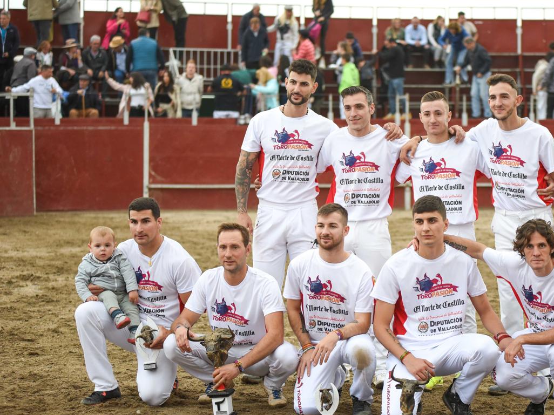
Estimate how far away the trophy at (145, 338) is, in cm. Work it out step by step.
Endpoints: (147, 317), (149, 370)
Real span: about 38.0 cm
Span in pixels = sqrt((149 - 147)^2 + (370 - 317)^2) = 53 px
Focal length: about 860 px
Depth = focal length * real span / span in pixels = 860 * 38.0 / 53 = 616.6 cm
